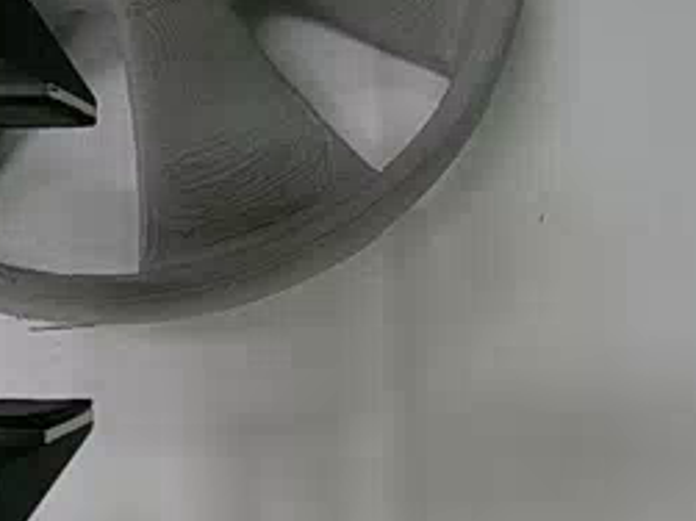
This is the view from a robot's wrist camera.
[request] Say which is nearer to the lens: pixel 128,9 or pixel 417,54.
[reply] pixel 128,9
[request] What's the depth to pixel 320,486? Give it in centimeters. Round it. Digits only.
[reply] 23
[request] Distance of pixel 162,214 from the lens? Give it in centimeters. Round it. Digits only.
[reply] 22
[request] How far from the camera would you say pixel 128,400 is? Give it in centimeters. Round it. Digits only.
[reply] 23
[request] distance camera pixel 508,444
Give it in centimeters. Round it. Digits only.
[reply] 24
